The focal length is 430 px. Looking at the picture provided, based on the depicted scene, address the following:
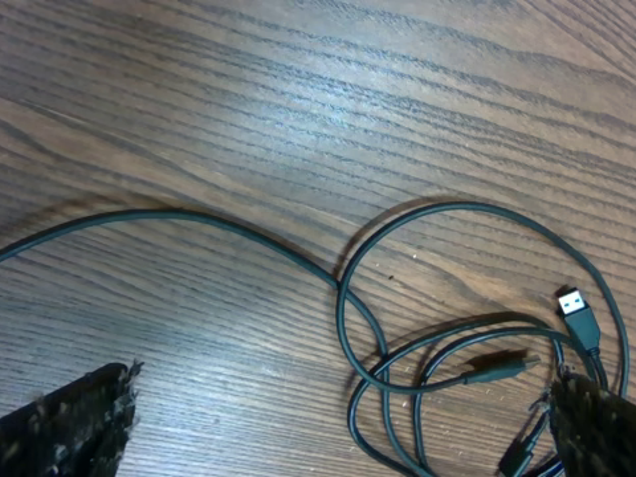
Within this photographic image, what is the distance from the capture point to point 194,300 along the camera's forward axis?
0.194 m

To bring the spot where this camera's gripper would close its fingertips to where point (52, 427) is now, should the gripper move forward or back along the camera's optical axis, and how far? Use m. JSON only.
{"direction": "back", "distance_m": 0.022}

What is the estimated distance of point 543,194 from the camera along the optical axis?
0.216 meters

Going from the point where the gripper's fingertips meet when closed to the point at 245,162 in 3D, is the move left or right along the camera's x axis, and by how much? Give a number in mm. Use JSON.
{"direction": "left", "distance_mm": 35}

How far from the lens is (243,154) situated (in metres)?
0.180

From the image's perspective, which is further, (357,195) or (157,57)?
(357,195)

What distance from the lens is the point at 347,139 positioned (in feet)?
0.613

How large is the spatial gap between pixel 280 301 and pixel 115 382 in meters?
0.114

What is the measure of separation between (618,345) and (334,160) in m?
0.223

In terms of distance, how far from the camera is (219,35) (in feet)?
0.543

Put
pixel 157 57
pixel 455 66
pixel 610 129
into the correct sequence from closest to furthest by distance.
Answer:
pixel 157 57 < pixel 455 66 < pixel 610 129

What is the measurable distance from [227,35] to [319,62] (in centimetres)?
3.7

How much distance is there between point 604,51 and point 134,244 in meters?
0.236

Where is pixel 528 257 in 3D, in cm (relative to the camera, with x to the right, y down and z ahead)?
(11.4, 1.0, 22.6)

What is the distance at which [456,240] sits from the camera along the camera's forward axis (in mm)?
213

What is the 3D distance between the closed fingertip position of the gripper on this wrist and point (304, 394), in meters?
0.134

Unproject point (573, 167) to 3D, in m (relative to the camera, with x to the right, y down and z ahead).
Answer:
(0.133, -0.037, 0.215)

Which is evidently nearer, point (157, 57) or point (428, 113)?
point (157, 57)

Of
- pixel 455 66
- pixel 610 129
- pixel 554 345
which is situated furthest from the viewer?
pixel 554 345

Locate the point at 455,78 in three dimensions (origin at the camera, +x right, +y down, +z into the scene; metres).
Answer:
(0.062, -0.072, 0.189)

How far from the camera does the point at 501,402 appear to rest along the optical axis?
0.829 ft

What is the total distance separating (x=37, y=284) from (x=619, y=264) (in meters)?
0.297

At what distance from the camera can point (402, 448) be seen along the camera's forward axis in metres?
0.242

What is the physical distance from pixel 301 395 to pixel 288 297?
0.056 metres

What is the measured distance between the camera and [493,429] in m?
0.258

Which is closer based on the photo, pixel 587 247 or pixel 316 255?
pixel 316 255

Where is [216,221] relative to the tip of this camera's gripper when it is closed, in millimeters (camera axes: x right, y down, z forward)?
(-48, -41, 89)
